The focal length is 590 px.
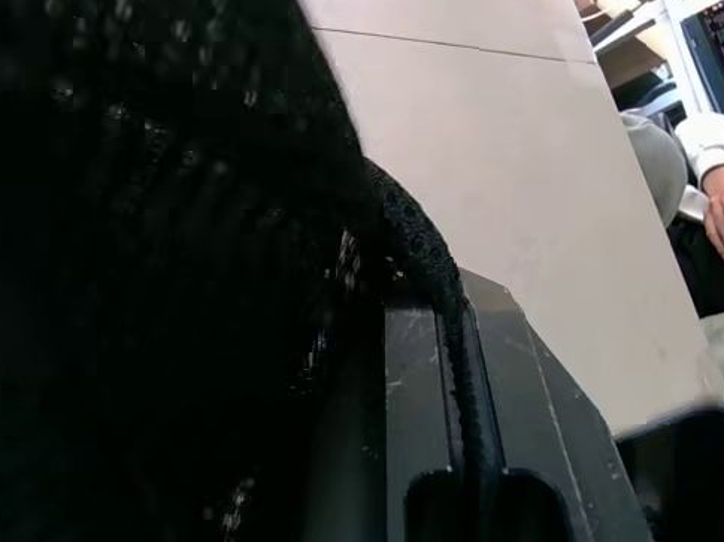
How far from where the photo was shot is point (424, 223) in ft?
0.272

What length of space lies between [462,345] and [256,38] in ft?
0.136

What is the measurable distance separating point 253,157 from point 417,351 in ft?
0.096

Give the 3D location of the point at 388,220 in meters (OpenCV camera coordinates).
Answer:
(0.004, -0.007, 0.082)

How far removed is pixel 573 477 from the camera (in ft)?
0.187

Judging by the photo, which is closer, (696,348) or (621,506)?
(621,506)

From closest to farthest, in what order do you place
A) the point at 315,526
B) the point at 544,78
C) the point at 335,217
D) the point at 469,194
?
the point at 315,526
the point at 335,217
the point at 469,194
the point at 544,78

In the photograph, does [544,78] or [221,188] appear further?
[544,78]

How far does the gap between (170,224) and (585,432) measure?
0.050m

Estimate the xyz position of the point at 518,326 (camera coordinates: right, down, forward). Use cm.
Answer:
(1.9, 0.7, 7.2)

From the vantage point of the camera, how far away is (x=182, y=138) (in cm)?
6.4

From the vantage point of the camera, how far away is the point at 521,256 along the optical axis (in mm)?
382

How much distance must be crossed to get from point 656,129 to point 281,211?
72.0 cm

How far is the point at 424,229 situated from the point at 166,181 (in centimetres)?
3.5

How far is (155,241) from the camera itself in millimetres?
66

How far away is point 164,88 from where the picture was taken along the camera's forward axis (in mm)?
62

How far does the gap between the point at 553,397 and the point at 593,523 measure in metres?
0.014

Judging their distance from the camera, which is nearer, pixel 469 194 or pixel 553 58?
pixel 469 194

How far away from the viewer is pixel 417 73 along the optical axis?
0.359m

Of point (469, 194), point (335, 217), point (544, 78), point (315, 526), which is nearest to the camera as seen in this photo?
point (315, 526)

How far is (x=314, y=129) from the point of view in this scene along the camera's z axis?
7.0 centimetres

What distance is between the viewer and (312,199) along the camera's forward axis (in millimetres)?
72

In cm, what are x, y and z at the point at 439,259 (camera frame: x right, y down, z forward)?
(1.0, -0.2, 7.8)
